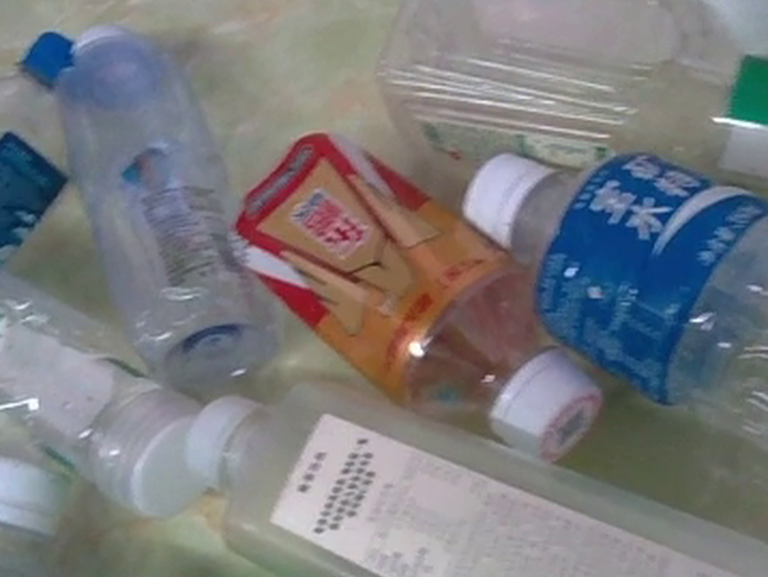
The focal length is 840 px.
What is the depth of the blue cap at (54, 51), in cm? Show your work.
True size ≈ 2.4 cm
Endpoints: (33, 77), (66, 37)
Size in pixels = √((66 - 33)² + (77 - 37)²) = 52 px
Distance from the camera = focal length × true size / size in pixels = 840 × 2.4 / 52 = 38.8 cm
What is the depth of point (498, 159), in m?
0.269
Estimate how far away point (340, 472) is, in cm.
22.4
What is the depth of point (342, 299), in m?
0.254
